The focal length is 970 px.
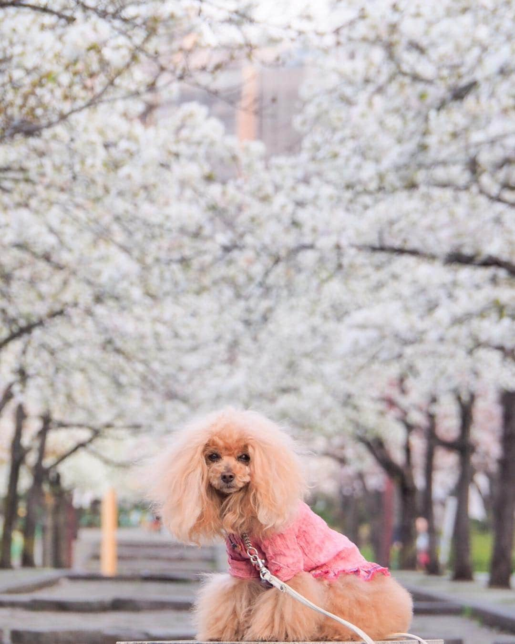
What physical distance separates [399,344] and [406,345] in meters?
0.10

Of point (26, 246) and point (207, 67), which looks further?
point (26, 246)

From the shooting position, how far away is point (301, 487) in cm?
438

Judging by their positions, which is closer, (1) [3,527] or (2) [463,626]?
(2) [463,626]

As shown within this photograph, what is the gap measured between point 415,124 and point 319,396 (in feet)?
29.4

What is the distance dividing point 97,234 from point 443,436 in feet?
77.2

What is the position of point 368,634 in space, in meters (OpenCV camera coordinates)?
(0.49, 1.37, 4.25)

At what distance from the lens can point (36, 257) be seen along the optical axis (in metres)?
11.9

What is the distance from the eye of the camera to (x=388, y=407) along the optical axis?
23266 mm

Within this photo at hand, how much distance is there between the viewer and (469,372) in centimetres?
1518

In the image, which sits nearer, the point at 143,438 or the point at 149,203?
the point at 149,203

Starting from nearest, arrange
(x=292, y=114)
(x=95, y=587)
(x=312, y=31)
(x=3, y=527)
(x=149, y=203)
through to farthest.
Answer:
(x=312, y=31), (x=149, y=203), (x=292, y=114), (x=95, y=587), (x=3, y=527)

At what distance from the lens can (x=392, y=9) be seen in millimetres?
9875

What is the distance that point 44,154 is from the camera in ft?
31.7

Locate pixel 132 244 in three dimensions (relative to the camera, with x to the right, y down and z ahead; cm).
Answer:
(-158, -98, 1227)

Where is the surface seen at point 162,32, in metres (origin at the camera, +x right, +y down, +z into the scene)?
(-0.88, -2.67, 8.92)

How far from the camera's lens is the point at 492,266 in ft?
36.6

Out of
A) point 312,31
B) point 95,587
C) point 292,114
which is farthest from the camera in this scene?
point 95,587

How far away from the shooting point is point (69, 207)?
11.7 metres

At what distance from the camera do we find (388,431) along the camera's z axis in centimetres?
2283

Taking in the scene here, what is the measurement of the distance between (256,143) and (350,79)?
134cm

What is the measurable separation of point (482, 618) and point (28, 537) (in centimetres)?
1329

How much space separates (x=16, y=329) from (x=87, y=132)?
4845mm
